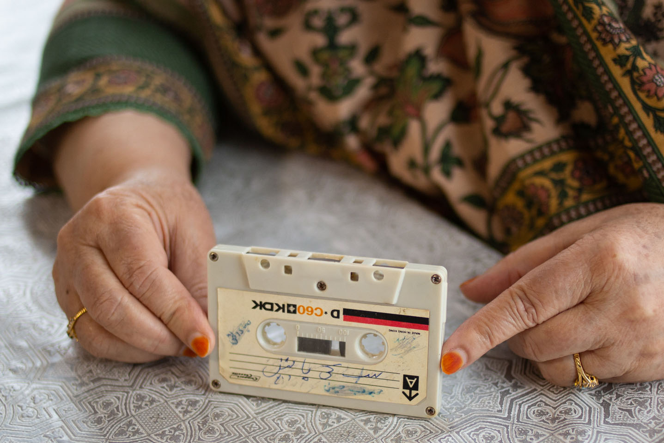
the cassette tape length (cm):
10.0
